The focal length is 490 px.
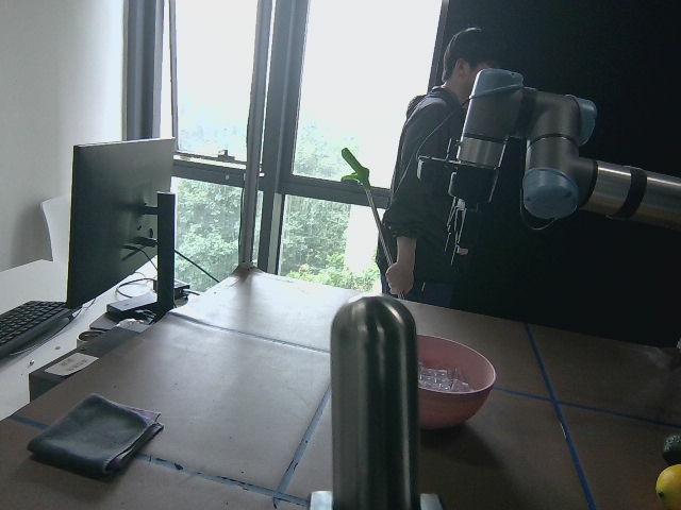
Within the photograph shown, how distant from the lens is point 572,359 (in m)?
1.10

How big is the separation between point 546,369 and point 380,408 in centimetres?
102.3

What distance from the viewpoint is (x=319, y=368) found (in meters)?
0.93

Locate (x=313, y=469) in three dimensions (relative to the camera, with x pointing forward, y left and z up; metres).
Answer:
(0.657, 0.037, -0.281)

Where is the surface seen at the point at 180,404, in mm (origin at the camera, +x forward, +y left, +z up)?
(762, 247, -226)

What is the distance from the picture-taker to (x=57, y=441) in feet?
2.04

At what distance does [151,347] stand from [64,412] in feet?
0.75

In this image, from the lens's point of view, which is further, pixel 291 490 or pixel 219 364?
pixel 219 364

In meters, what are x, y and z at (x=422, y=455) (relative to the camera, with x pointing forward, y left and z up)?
(0.713, -0.118, -0.285)

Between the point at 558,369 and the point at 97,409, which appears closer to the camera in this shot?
the point at 97,409

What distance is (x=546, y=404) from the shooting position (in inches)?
35.31

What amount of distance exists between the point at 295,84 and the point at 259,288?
5.818 feet

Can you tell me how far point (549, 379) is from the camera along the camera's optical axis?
0.99 metres

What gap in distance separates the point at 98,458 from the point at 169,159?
0.94 m

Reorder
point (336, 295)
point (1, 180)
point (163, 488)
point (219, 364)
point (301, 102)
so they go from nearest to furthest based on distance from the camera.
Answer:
point (163, 488) < point (219, 364) < point (336, 295) < point (1, 180) < point (301, 102)

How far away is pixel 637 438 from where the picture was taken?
82.5cm

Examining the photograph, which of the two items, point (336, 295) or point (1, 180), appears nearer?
point (336, 295)

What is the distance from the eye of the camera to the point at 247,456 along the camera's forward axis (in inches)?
26.29

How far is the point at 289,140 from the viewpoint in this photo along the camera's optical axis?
281.9cm

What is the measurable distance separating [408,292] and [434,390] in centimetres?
79.9

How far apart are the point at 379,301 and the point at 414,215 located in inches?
52.42

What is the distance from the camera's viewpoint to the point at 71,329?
1166 millimetres

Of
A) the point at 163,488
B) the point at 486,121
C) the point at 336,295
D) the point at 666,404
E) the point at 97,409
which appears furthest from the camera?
the point at 336,295
